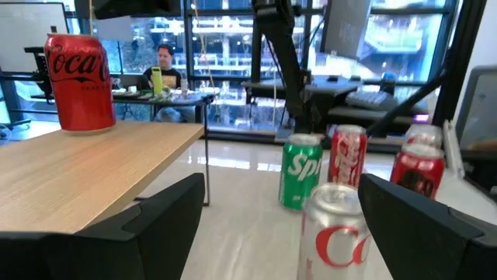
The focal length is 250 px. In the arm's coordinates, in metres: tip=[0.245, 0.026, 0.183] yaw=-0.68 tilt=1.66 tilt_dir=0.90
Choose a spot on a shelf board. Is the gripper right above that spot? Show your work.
Shelf board: at (85, 171)
Going straight down, the gripper lands at: (267, 264)
Gap right in the image ≈ -0.151 m
Gap up in the image ≈ 0.099 m
Image right, in the arm's axes = (cos(yaw), sin(yaw)) = (cos(-0.68), sin(-0.68)) = (0.778, -0.629)
Image up, in the arm's axes = (-sin(yaw), cos(yaw)) = (0.629, 0.778)
Move = gap right * image right + gap up * image up = -0.151 * (0.778, -0.629) + 0.099 * (0.629, 0.778) = (-0.055, 0.172) m
Target = tip + move = (0.245, 0.026) + (-0.055, 0.172) = (0.190, 0.198) m
Length of the move = sqrt((-0.055)^2 + 0.172^2) = 0.181 m
Lined up (within 0.02 m)? 0.181 >= 0.02, so no
